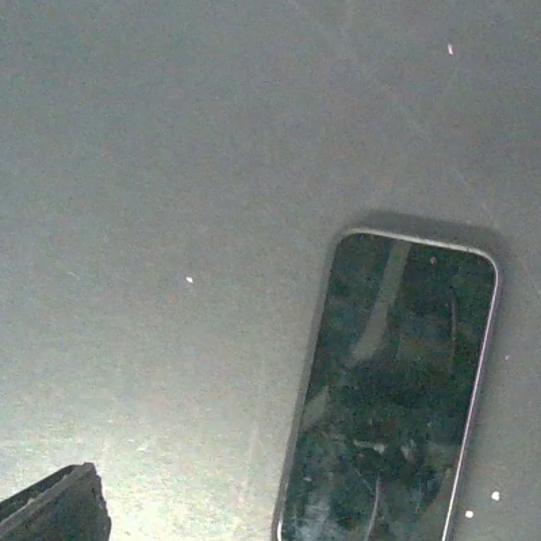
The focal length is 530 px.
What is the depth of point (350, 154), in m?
0.24
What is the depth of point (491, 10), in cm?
22.9
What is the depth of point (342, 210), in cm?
23.8
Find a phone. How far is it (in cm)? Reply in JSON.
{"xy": [386, 415], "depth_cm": 23.2}
